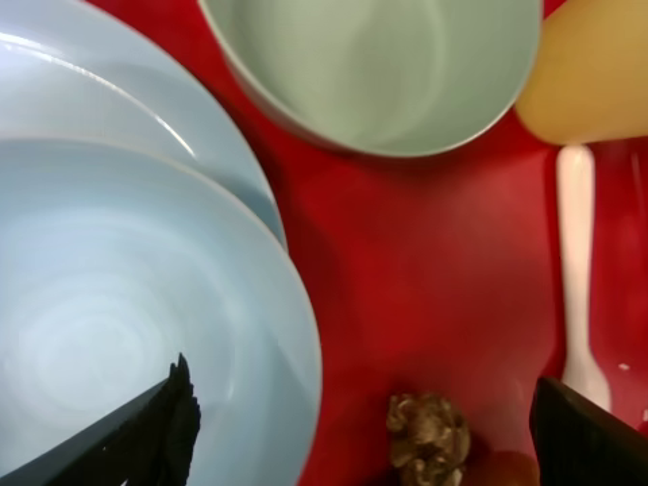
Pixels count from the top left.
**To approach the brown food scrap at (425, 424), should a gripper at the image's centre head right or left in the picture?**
right

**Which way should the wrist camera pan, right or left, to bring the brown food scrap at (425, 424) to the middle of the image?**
right

